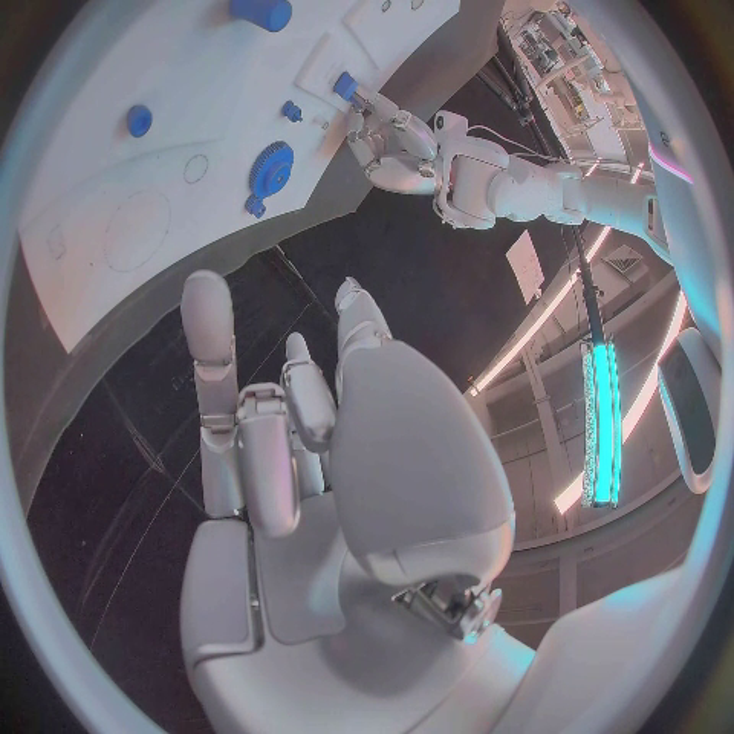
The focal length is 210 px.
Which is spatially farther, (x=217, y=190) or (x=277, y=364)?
(x=277, y=364)

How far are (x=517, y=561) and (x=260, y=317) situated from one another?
231.0 cm

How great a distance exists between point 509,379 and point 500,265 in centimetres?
248.9

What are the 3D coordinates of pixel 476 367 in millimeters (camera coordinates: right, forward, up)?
(704, 1132, -3)

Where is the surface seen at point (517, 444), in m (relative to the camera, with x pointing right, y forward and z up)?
(2.219, 2.328, -0.868)

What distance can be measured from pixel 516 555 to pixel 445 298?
182.1 centimetres

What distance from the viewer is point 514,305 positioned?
1003 millimetres

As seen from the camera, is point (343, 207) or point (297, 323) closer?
point (343, 207)

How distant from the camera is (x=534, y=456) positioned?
204.8cm

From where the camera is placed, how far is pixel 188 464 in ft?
1.719

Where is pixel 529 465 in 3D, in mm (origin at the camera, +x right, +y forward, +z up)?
(2240, 2055, -1039)

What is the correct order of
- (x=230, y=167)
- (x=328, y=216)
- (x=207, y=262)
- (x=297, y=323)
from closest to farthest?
1. (x=230, y=167)
2. (x=207, y=262)
3. (x=328, y=216)
4. (x=297, y=323)

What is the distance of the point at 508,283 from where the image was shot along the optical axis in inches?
37.92

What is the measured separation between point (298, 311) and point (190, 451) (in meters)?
0.665

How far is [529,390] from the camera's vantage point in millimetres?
2419

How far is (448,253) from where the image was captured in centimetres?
91.7

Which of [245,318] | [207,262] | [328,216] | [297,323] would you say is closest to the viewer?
[207,262]

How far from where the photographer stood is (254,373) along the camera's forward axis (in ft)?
2.458

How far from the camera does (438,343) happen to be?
42.81 inches

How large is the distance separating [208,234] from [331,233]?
801 millimetres

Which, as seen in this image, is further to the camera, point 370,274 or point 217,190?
point 370,274

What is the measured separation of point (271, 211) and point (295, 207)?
76mm

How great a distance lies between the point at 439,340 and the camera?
3.541ft
